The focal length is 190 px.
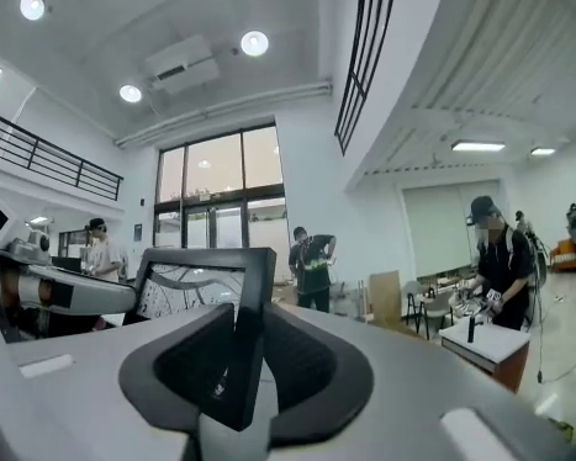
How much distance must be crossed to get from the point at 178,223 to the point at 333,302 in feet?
12.366

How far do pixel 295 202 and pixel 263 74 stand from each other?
3351 mm

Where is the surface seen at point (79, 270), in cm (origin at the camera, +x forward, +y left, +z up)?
(117.4, 210.7, -51.0)

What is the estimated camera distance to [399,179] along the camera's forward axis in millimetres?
3653

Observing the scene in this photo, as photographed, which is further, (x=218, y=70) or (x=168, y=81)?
(x=218, y=70)

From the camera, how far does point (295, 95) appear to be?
3.658 metres

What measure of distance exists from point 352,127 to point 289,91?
1863 mm

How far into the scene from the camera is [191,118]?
3690 millimetres

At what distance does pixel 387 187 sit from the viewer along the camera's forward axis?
365.8 centimetres

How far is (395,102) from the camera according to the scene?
1.380 m

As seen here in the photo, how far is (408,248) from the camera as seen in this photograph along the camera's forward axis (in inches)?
137.87

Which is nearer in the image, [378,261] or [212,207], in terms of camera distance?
[378,261]

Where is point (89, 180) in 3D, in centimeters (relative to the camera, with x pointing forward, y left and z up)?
(280.1, 478.7, 112.1)

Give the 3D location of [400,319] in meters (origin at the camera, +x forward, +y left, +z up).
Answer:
(3.338, -2.203, -1.726)

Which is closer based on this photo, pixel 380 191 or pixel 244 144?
pixel 380 191

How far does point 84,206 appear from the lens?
2531mm

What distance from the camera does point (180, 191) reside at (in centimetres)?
409.0

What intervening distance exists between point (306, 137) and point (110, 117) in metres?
5.581

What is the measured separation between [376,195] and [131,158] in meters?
6.512

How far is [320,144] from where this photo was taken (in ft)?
12.587

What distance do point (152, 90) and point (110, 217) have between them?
3.533 meters
